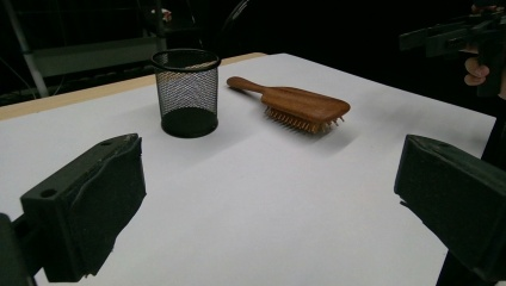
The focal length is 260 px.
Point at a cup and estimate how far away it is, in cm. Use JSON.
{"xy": [196, 106], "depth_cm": 33.6}
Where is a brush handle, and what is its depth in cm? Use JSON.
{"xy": [238, 82], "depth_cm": 48.3}
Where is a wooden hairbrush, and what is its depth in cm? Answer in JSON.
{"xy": [304, 110], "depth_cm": 37.0}
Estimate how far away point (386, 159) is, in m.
0.357
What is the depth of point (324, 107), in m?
0.371
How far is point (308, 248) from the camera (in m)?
0.232
